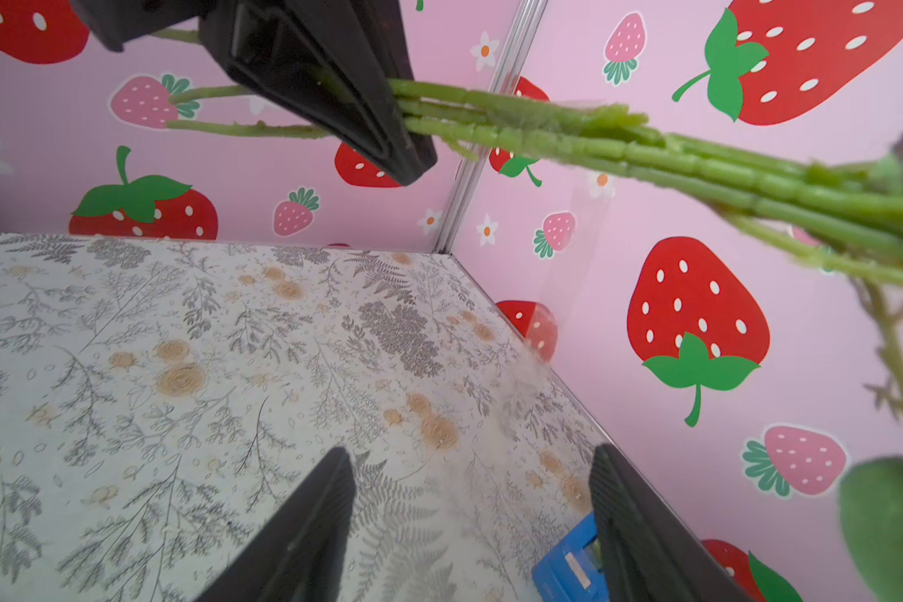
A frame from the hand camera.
> Is the blue dispenser at (569,565) on the gripper's right or left side?
Right
> According to the camera on the gripper, do we move up or down to point at the blue dispenser at (569,565)?
Down
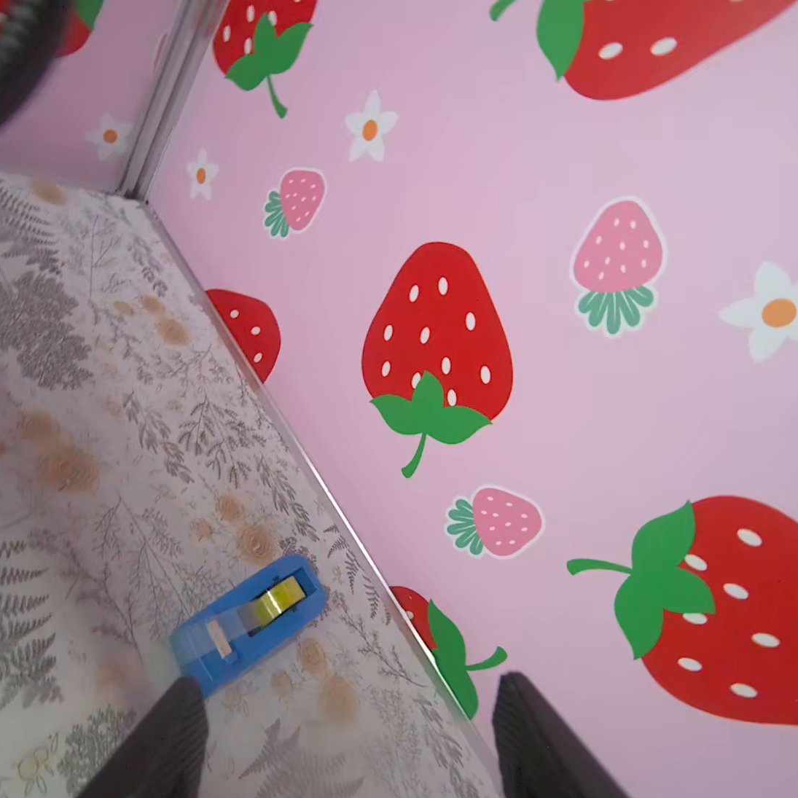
> Is the blue tape dispenser at (251,620) on the gripper's right or left side?
Left
